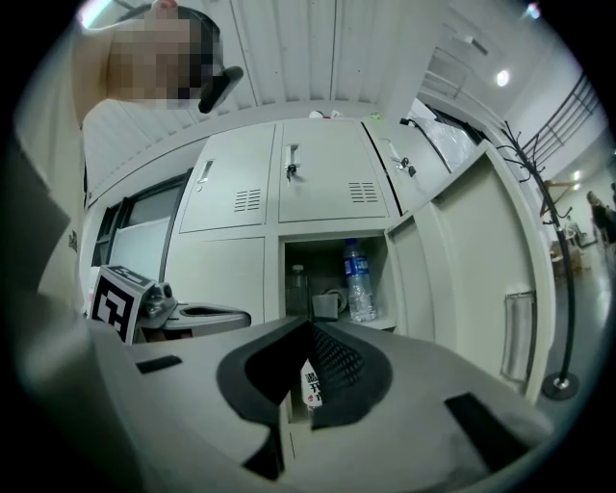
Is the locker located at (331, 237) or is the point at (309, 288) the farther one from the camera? the point at (309, 288)
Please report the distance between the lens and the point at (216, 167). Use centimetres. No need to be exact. 39 cm
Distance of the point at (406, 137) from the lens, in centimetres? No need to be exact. 40 cm
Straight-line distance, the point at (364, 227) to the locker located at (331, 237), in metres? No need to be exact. 0.08 m
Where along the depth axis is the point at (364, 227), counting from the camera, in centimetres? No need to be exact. 31 cm
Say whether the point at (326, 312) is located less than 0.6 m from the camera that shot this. yep
